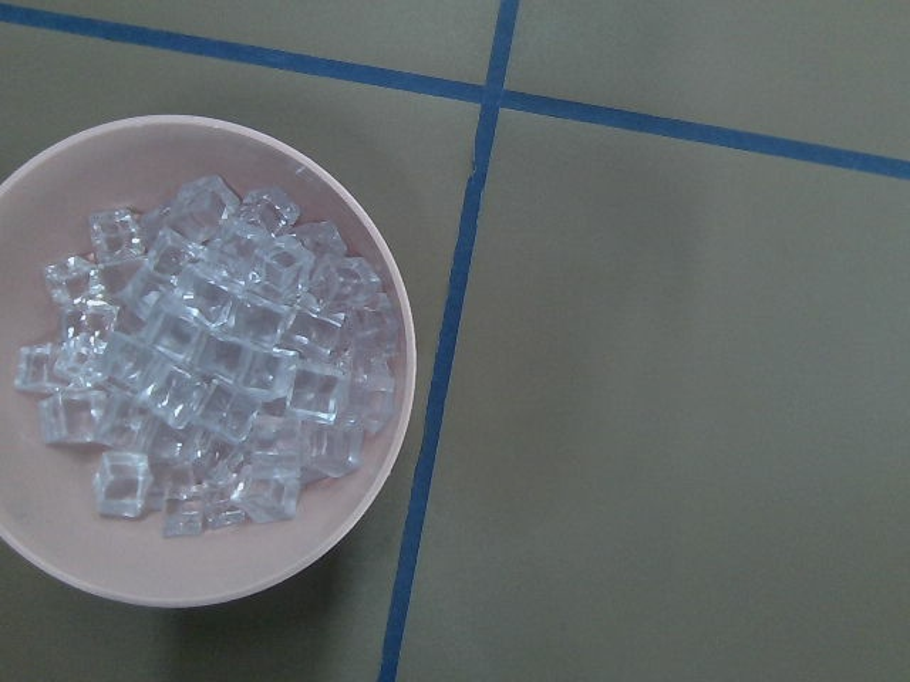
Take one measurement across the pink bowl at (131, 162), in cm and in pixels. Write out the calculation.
Real span: about 19.7 cm
Opposite edges: (208, 120), (208, 603)
Span in the image = 603 - 120 = 483 px
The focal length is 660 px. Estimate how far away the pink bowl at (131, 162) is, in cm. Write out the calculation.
Depth = focal length * real span / span in the image = 660 * 19.7 / 483 = 26.9 cm
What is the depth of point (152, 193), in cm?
31.9
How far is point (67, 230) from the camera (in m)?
0.309
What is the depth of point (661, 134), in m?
0.362
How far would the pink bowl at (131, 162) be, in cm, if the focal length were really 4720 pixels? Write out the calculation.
Depth = focal length * real span / span in the image = 4720 * 19.7 / 483 = 192.5 cm
